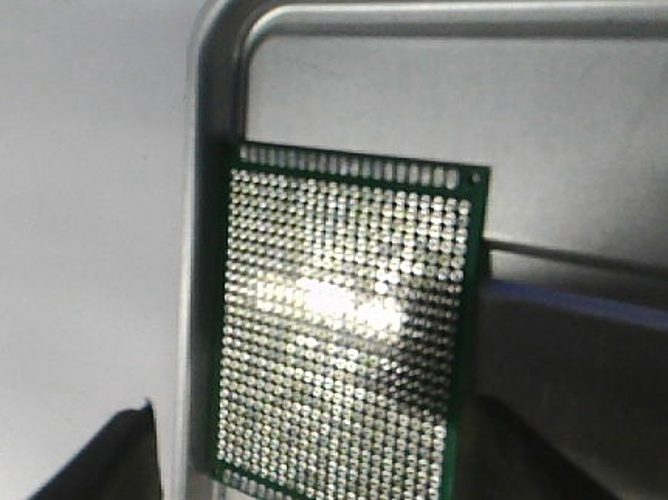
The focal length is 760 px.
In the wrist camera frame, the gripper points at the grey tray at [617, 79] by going up.
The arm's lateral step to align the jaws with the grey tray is 4.8 centimetres right.
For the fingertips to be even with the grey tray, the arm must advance 2.4 centimetres.
